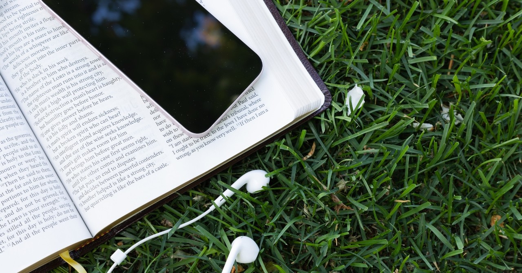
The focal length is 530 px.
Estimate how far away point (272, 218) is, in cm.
29.3
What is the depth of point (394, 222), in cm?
29.2
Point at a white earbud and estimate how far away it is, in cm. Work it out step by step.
Location: (251, 183)
Edge pixels: (211, 207), (266, 173)
Size in pixels = √((266 − 211)² + (207 − 173)²) = 65 px
True size ≈ 3.5 cm
Distance from the camera = focal length × true size / size in pixels = 530 × 3.5 / 65 = 28.5 cm
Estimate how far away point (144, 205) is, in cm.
28.1
